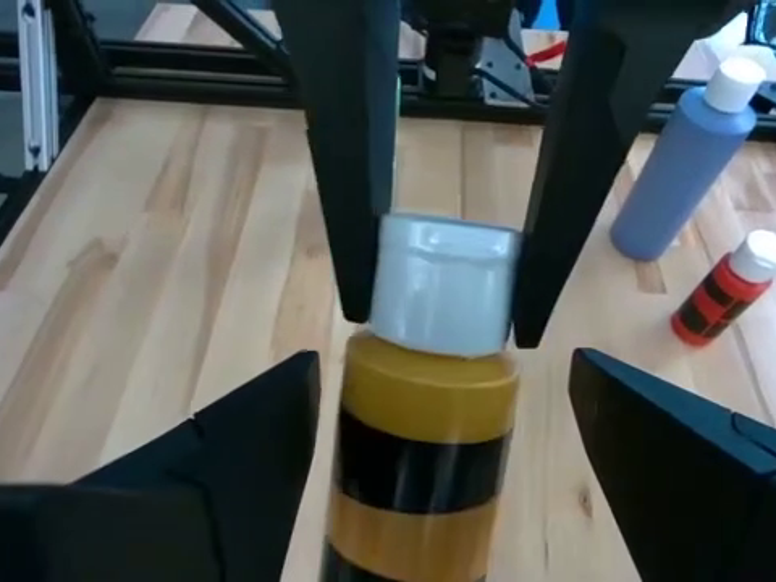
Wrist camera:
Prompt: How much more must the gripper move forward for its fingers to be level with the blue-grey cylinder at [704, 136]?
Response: Approx. 25.6 cm.

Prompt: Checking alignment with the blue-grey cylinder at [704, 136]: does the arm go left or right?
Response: For the blue-grey cylinder at [704, 136], it's right.

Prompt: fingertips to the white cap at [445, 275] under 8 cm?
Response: Yes

